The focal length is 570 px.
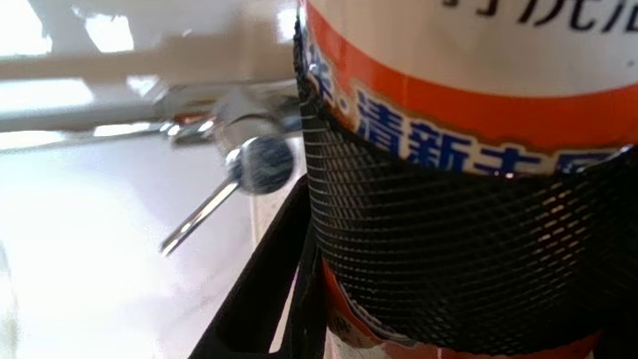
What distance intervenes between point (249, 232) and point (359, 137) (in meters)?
0.508

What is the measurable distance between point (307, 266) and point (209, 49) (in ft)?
1.265

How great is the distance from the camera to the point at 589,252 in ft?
0.224

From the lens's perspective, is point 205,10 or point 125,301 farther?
point 125,301

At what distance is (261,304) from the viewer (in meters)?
0.096

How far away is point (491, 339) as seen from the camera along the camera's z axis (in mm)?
81

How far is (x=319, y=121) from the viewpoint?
0.075 m

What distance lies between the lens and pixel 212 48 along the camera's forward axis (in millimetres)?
462

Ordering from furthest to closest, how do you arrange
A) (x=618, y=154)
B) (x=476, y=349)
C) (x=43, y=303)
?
(x=43, y=303) → (x=476, y=349) → (x=618, y=154)

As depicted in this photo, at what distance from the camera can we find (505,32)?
0.052 metres

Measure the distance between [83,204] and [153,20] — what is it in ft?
0.555

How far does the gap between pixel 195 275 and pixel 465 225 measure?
53.7cm

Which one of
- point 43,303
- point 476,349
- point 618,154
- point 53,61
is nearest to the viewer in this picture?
point 618,154

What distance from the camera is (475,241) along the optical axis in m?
0.069

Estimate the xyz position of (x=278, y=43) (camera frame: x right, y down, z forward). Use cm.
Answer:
(-3.0, -10.9, 47.3)

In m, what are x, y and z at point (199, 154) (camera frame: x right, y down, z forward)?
(-0.100, -0.021, 0.510)

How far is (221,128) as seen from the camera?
393 millimetres

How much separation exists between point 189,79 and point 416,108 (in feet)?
1.413

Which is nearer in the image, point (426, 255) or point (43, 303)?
point (426, 255)

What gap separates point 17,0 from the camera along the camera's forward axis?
16.28 inches

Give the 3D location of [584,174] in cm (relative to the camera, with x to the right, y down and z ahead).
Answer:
(3.0, -0.1, 6.0)

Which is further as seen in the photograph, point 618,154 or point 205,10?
point 205,10
